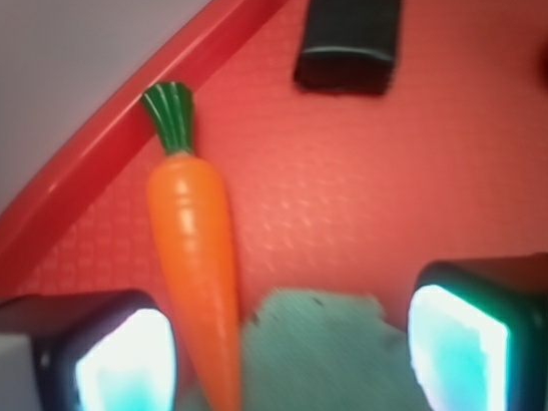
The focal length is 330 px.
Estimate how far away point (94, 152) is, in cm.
13.4
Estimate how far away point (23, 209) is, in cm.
12.8
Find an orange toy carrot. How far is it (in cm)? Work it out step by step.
Position in the image: (185, 190)
Opposite edges: (160, 260), (232, 250)
Size in pixels = sqrt((232 - 160)^2 + (260 - 250)^2) = 73 px
Physical size ≈ 2.6 cm
Distance = focal length * physical size / size in pixels = 330 * 2.6 / 73 = 11.8 cm
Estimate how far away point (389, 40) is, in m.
0.132
